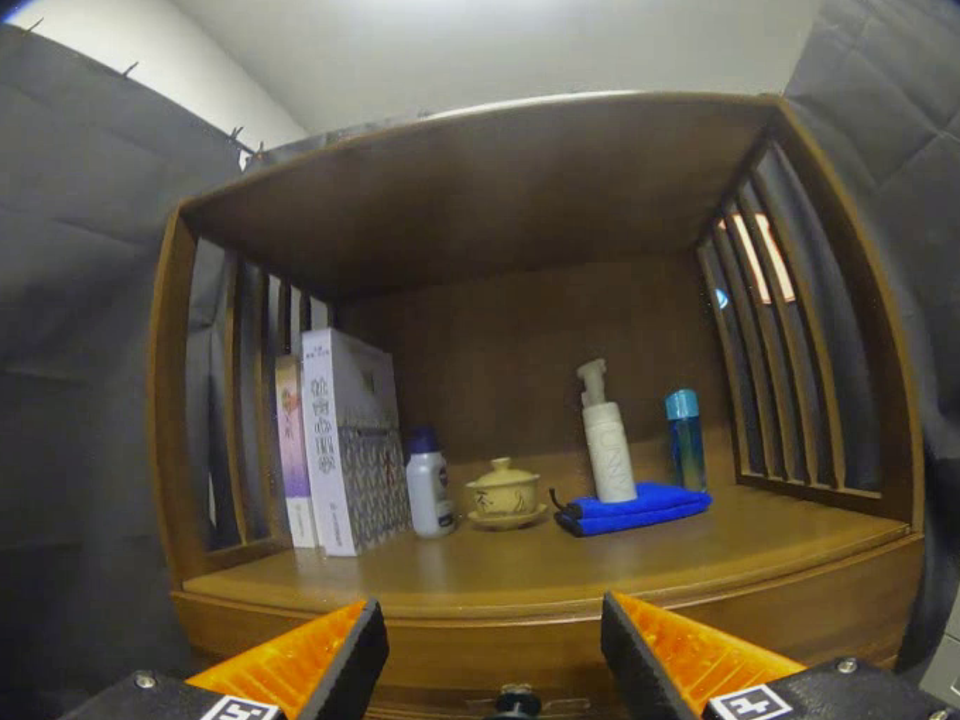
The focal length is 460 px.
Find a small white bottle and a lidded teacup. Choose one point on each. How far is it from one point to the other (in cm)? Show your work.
Small white bottle: at (428, 486), depth ≈ 46.6 cm
Lidded teacup: at (504, 493), depth ≈ 46.5 cm
Difference across the image ≈ 7.9 cm
Depth difference = 46.6 − 46.5 = 0.1 cm
Total distance = √(difference across the image² + depth difference²) = √(7.9² + 0.1²) = 7.9 cm
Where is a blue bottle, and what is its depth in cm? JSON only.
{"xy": [686, 436], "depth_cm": 46.7}
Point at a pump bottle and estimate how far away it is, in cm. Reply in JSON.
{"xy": [607, 436], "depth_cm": 49.5}
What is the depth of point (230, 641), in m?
0.27
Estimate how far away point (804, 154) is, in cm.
23.2
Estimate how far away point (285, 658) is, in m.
0.10
